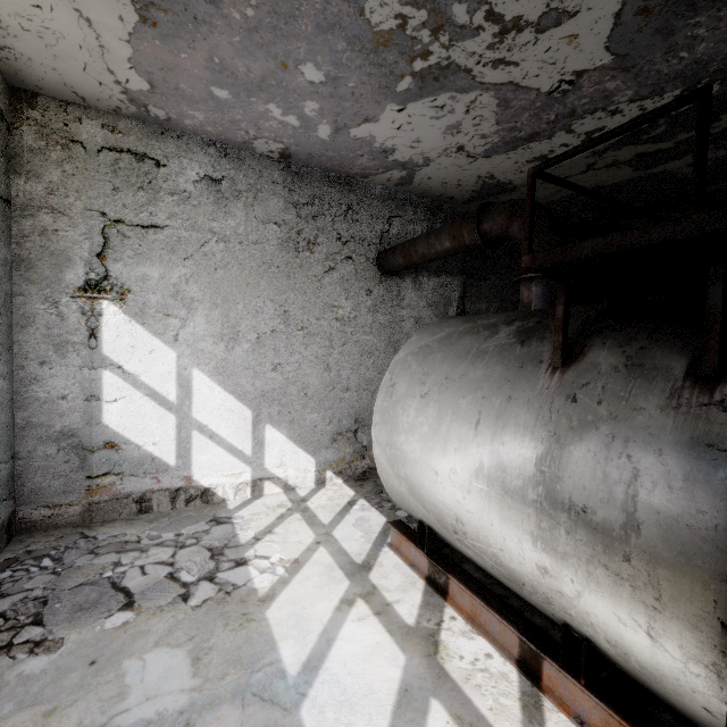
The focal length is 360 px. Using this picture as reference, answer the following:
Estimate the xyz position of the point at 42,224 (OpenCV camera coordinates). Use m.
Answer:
(-5.04, -2.18, 5.71)

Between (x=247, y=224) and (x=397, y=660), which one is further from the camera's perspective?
(x=247, y=224)

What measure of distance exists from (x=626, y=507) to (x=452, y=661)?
8.35ft

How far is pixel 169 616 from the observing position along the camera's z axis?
418 centimetres

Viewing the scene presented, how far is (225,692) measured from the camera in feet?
10.8

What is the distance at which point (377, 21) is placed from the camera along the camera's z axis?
4184 millimetres

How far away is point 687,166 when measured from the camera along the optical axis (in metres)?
7.18

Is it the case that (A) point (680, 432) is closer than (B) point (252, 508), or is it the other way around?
(A) point (680, 432)

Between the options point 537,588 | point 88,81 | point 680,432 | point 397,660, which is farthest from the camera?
point 88,81

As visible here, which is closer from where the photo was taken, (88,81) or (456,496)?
(456,496)

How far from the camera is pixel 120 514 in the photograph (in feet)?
21.1

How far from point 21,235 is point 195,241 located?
2467 mm

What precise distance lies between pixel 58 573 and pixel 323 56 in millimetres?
7644

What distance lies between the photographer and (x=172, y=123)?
20.6 feet

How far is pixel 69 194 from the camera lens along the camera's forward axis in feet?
19.2

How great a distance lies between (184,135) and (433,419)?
6.65 m

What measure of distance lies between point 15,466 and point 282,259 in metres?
5.64

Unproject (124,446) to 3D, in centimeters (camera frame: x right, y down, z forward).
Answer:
(-420, 147, 639)

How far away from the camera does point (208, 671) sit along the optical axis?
3490 mm

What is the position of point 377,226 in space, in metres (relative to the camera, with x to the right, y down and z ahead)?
(0.33, -3.20, 8.49)

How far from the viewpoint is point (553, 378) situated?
3244 mm

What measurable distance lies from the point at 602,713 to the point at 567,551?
147 cm

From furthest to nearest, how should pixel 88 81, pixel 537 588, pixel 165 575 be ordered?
pixel 88 81, pixel 165 575, pixel 537 588
